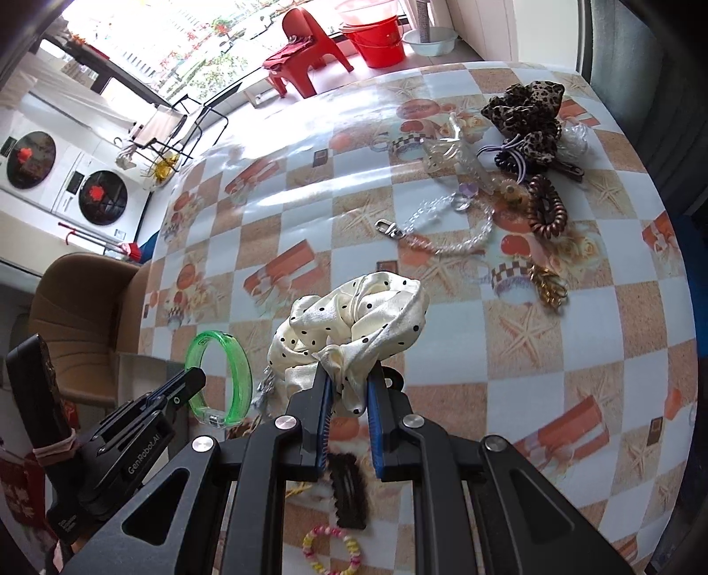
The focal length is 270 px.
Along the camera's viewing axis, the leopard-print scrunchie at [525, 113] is 17.1 cm out.
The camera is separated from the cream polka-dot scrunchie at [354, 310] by 13.3 cm.
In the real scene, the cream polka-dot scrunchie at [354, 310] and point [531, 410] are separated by 16.3 cm, point to point.
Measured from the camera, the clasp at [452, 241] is 22.1 cm away.
